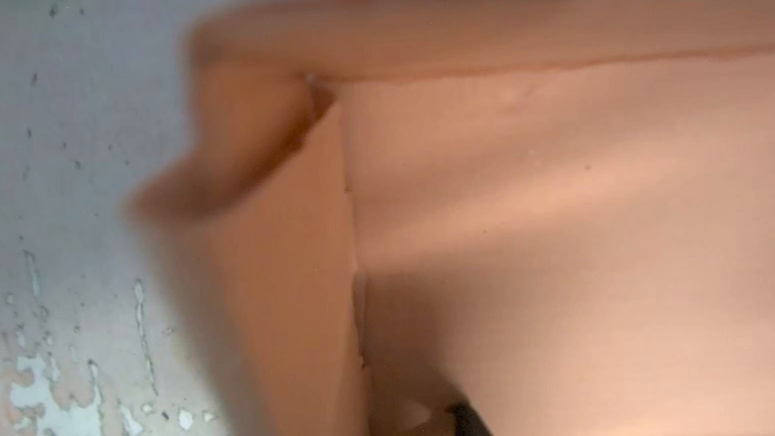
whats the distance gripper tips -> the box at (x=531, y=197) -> 2.7in
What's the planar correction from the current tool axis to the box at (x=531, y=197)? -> right by 1.5in, then up by 2.1in
